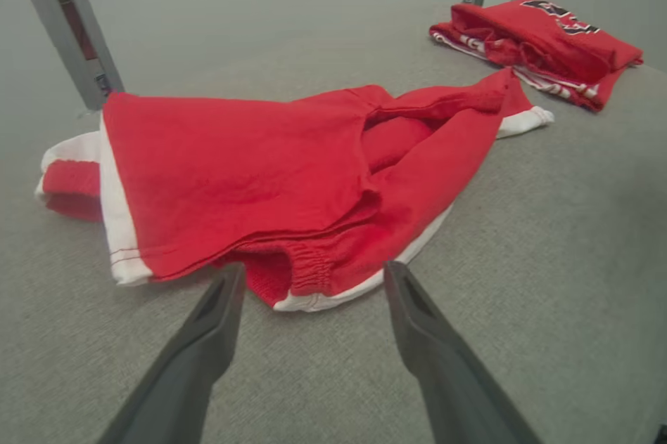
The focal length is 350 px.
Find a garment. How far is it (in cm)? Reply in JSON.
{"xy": [525, 33], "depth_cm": 33.4}
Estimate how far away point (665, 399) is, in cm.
17.5
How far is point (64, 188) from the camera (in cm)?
19.3
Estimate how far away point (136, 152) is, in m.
0.184
